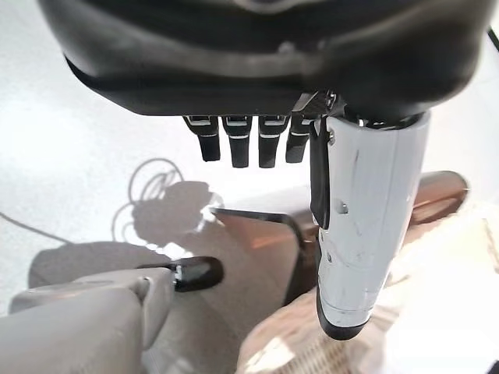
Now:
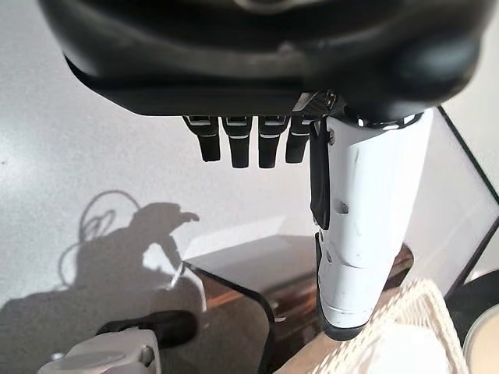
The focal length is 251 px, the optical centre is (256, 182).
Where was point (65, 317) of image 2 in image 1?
[97, 257]
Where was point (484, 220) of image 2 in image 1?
out of view
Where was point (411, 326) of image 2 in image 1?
[464, 255]
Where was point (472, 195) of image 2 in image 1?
out of view
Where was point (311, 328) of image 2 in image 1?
hidden
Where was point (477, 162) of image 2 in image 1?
out of view
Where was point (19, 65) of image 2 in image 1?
out of view
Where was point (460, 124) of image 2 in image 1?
out of view
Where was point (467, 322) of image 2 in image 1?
out of view
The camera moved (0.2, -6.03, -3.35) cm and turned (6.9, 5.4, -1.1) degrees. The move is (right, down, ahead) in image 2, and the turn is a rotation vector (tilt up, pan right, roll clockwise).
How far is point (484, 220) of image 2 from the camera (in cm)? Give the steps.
In image 1: out of view, so can't triangulate
Depth ≈ 144.2 cm
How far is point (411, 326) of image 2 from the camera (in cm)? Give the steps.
In image 1: (464, 255)
Lens distortion: small
Without the rotation = (464, 255) rotated by (-6.9, -5.4, 1.1) degrees = (433, 286)
Parallax in y = 286 − 326 = -40 px
Pixels from centre = 286 − 182 = 104 px
Depth = (focal length × move down − pixels from centre × move ahead) / parallax = (251 × (-6.03) − 104 × (-3.35)) / (-40) = (-1513.53 − (-348.4)) / (-40) = -1165.13 / (-40) = 29.1 cm
